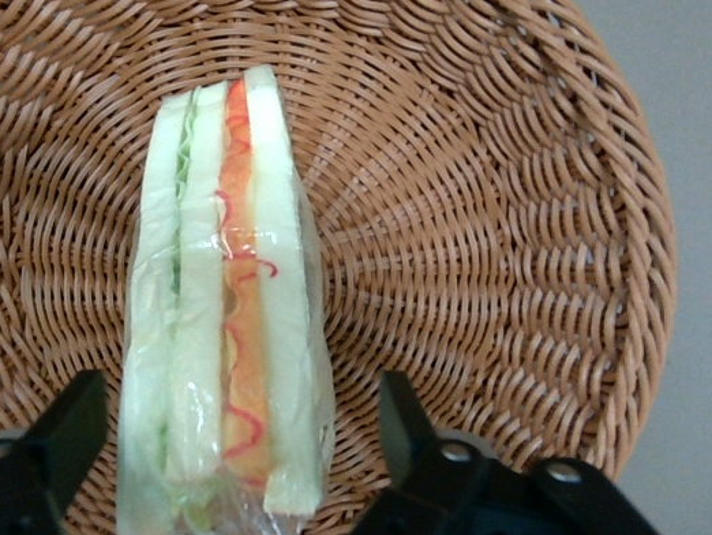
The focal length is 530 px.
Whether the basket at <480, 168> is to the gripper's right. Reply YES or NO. YES
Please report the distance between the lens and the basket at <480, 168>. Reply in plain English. 21.8 cm or so.
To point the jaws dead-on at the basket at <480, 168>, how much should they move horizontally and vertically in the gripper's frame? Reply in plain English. Shift 9.3 cm right and 6.2 cm up.
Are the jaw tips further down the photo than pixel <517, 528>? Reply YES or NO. NO.
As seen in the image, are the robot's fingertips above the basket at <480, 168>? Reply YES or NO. NO.
